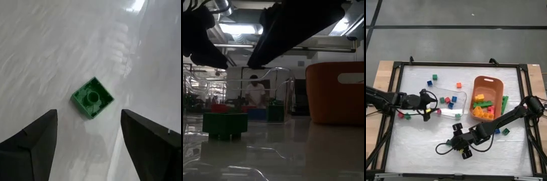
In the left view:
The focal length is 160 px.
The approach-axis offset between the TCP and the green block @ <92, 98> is 6.4 cm.
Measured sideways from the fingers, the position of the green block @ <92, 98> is 1.1 cm to the right.
